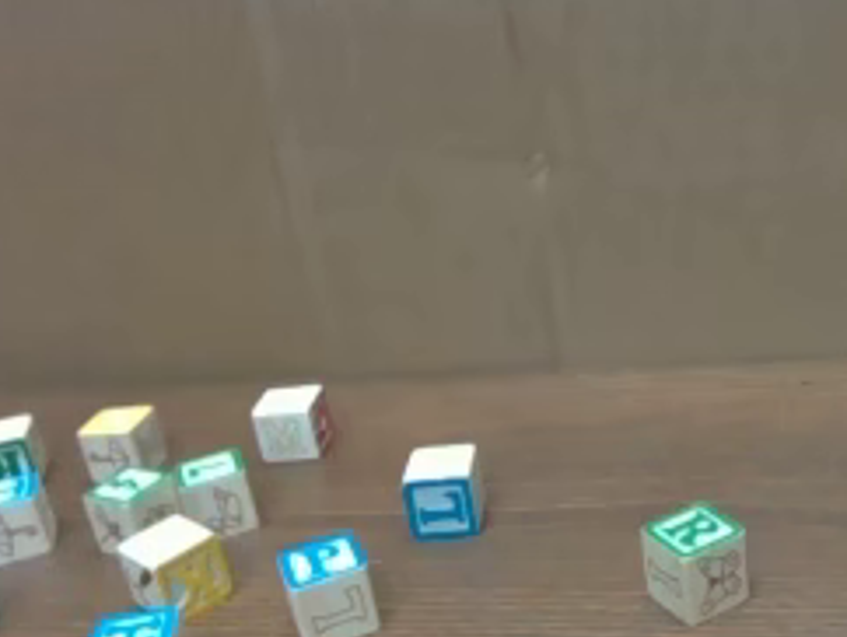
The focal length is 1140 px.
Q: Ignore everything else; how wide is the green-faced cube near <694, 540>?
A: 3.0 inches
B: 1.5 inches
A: B
